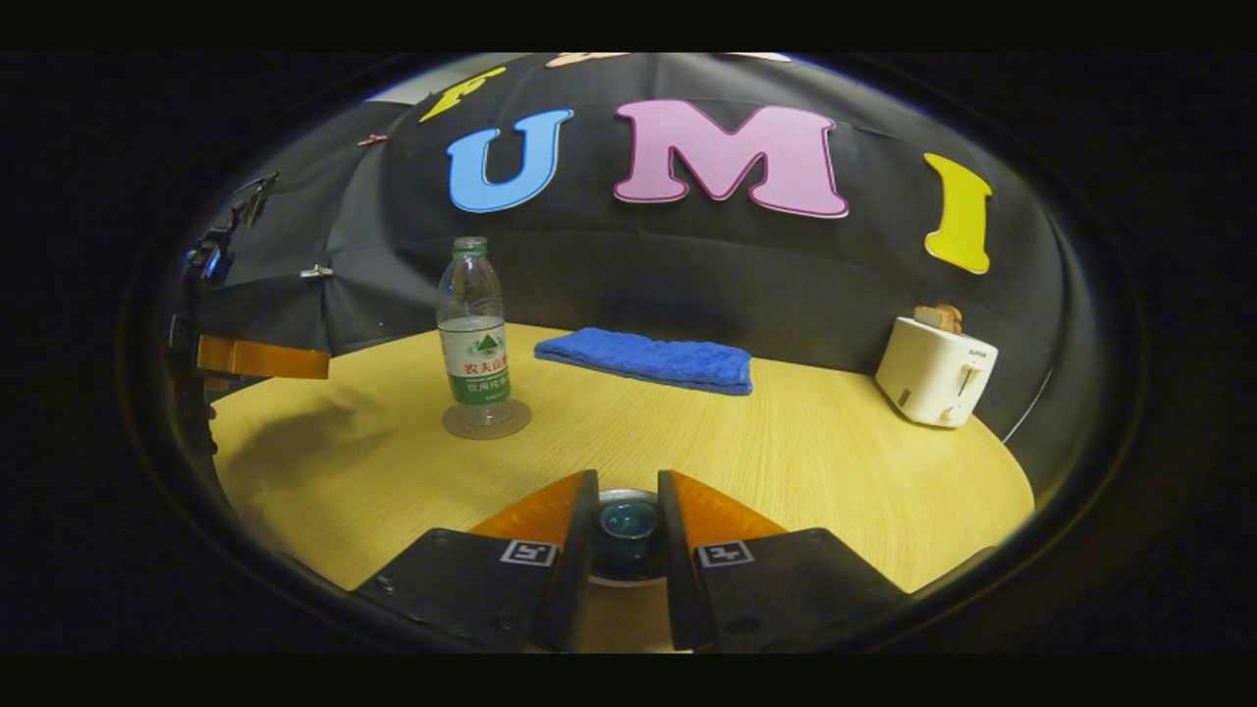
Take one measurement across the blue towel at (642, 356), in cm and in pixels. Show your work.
True size ≈ 32.6 cm
Edge pixels: (541, 341), (748, 372)
Size in the image = √((748 − 541)² + (372 − 341)²) = 209 px
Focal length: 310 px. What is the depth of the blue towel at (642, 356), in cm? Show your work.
Distance from the camera = focal length × true size ÷ size in the image = 310 × 32.6 ÷ 209 = 48.4 cm
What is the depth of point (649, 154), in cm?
42.2
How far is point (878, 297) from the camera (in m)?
0.408
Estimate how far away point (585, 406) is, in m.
0.349
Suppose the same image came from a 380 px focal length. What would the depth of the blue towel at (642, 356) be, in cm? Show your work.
Distance from the camera = focal length × true size ÷ size in the image = 380 × 32.6 ÷ 209 = 59.3 cm
